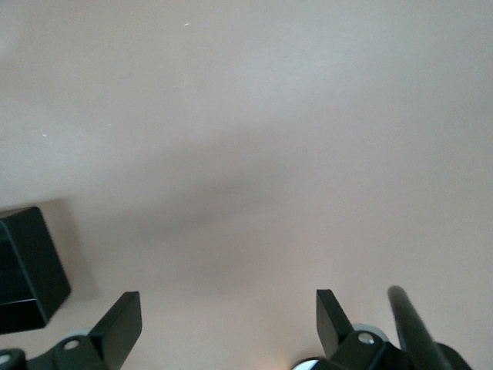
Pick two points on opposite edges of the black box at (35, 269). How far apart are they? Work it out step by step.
Physical size ≈ 25.9 cm
Edge pixels: (35, 207), (35, 328)
Size in pixels = 328 - 207 = 121 px
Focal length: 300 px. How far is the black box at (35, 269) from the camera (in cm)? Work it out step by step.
Depth = focal length * physical size / size in pixels = 300 * 25.9 / 121 = 64.2 cm
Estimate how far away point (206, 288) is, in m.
0.691
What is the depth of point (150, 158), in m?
0.616
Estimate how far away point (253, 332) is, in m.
0.718
